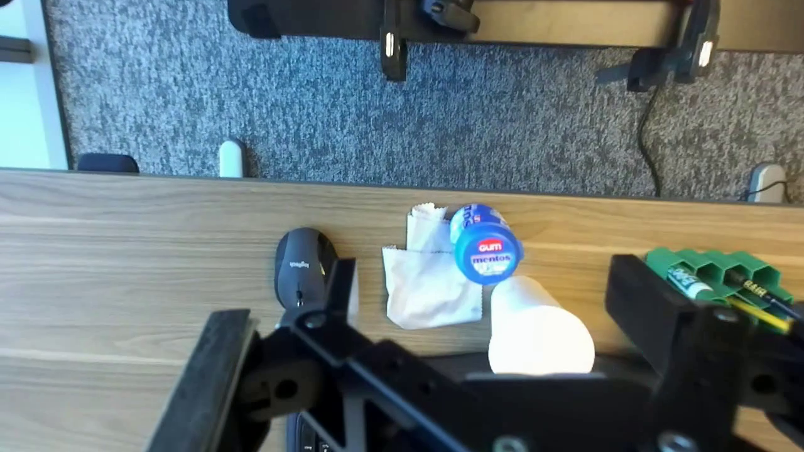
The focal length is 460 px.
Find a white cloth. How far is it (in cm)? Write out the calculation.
Pixel: (434, 297)
Endpoints: (427, 203), (436, 326)
Size in the image = √((436 - 427)² + (326 - 203)²) = 123 px
Physical size ≈ 13.6 cm
Depth = focal length · physical size / size in the image = 460 · 13.6 / 123 = 50.9 cm
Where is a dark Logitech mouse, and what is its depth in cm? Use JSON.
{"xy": [305, 250], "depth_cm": 47.3}
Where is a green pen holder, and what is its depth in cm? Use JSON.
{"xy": [707, 264], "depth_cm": 44.3}
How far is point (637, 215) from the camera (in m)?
0.465
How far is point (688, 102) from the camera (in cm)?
108.4
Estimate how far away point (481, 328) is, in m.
0.510
